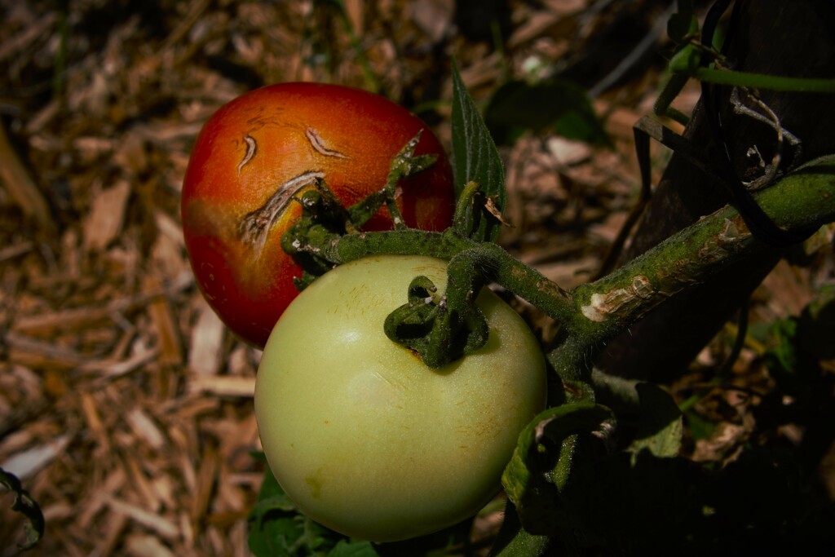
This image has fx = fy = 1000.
[INFO] the green tomato at (390, 406) aperture needed: 65 mm.
[INFO] the red tomato at (282, 168) longest dimension: 72 mm.
[INFO] the small green leaflet at (475, 154) real-world length: 51 mm.
